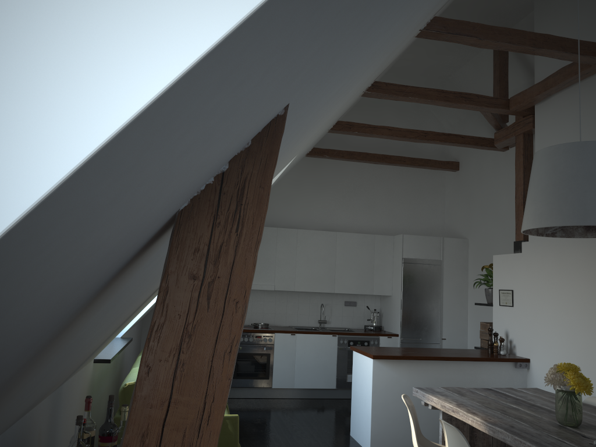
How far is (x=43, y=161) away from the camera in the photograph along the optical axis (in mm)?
316

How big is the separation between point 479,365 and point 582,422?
6.52 ft

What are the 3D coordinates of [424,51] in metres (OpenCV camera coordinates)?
(1.71, -2.33, 6.98)

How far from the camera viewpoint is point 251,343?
6986 millimetres

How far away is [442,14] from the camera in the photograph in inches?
238

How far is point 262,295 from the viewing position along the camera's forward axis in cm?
783

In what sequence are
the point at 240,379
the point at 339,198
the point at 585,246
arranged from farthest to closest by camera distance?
1. the point at 339,198
2. the point at 240,379
3. the point at 585,246

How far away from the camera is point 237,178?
35.2 inches

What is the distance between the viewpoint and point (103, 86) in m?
0.33

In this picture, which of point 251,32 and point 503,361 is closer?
point 251,32

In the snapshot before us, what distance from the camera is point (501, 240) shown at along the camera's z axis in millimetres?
6971

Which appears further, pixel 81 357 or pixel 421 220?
pixel 421 220

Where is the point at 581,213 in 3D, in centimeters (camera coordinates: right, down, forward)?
(160, -5, 292)

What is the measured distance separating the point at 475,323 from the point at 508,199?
6.14ft

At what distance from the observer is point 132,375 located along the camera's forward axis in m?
3.93

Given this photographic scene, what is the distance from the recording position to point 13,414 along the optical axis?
158 centimetres

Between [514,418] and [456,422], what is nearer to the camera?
[514,418]

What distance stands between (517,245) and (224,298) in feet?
17.6

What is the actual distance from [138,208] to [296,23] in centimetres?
26

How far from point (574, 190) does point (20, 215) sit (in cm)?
320

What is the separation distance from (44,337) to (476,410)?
10.5 feet

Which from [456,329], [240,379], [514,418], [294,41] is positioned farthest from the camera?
[456,329]

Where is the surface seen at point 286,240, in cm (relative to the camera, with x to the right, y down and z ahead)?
(-17, 24, 753)
